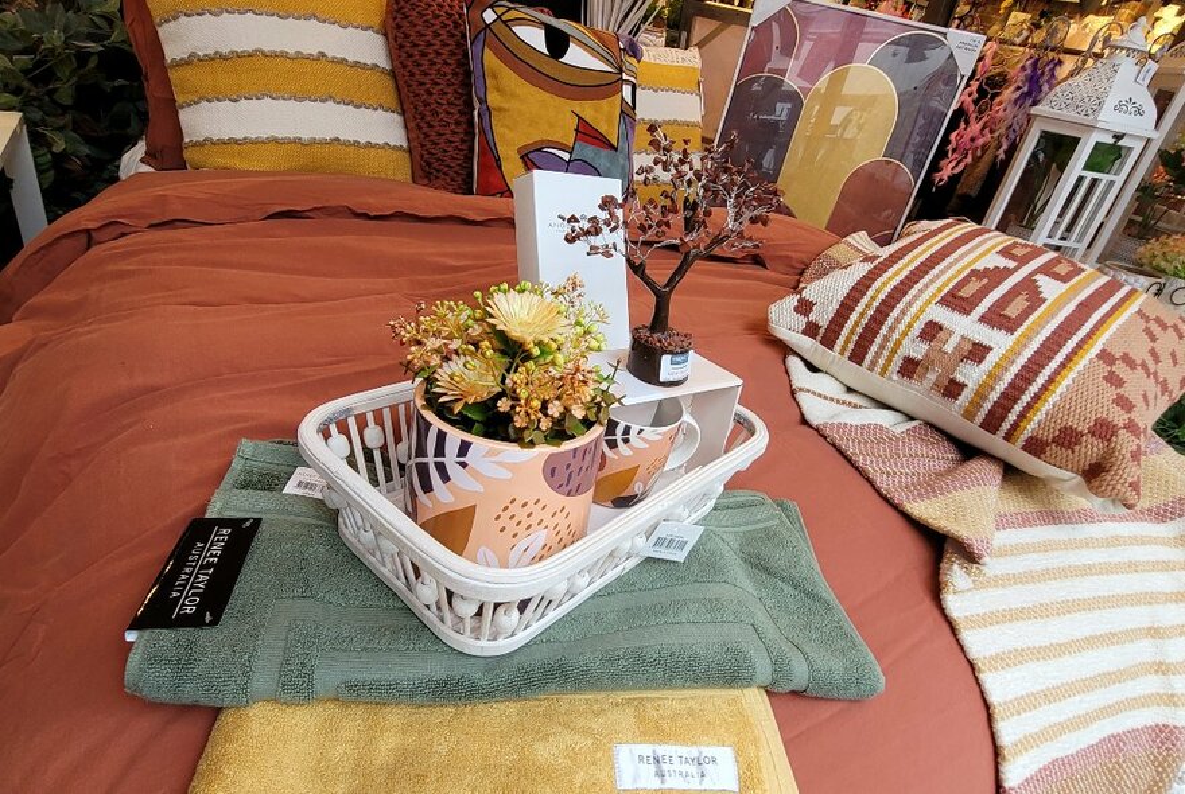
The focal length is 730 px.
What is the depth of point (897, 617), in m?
0.610
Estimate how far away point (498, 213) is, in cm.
117.5
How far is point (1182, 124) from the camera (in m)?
1.423
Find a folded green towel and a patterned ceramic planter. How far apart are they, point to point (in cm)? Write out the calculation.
Folded green towel: at (594, 646), depth ≈ 49.1 cm
Patterned ceramic planter: at (498, 491), depth ≈ 46.5 cm
Offset in the image plane ≈ 12.3 cm
Depth offset = 49.1 - 46.5 = 2.6 cm
Straight-line distance = √(offset in the image plane² + depth offset²) = √(12.3² + 2.6²) = 12.6 cm
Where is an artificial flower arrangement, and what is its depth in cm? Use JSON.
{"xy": [506, 421], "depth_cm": 47.8}
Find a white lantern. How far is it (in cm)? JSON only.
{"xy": [1079, 151], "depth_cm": 135.2}
